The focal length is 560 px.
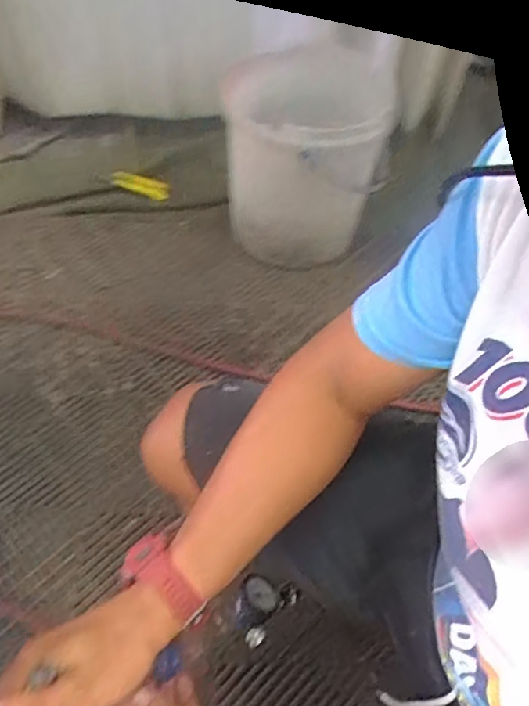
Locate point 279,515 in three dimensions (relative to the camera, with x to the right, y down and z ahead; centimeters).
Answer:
(1.3, 13.4, 45.9)

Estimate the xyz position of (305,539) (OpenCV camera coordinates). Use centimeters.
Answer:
(3.9, 17.9, 53.3)

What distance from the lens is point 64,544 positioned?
83.4 cm

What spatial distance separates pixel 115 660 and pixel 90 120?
4.132 feet

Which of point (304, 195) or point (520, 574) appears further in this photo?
point (304, 195)

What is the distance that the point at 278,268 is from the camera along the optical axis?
113.0cm

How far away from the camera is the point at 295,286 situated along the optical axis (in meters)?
1.110

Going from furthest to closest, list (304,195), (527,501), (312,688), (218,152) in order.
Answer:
1. (218,152)
2. (304,195)
3. (312,688)
4. (527,501)

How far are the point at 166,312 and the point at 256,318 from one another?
17.3 cm

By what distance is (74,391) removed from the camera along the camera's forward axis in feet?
3.177

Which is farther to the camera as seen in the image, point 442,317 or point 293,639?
point 293,639

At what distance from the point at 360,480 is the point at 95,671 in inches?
11.26

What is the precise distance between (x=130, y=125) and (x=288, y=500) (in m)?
1.156

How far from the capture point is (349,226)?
3.558ft

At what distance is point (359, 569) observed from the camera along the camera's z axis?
19.77 inches

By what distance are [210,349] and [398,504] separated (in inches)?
22.50

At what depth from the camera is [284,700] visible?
74.5 centimetres

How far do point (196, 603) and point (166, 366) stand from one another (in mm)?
621

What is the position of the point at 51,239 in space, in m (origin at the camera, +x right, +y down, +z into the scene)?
(-0.439, -0.234, 1.144)

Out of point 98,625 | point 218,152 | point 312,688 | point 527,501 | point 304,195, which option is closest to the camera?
point 527,501

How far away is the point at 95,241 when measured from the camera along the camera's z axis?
45.43 inches

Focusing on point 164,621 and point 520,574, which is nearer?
point 520,574

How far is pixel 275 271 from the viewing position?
1125 millimetres
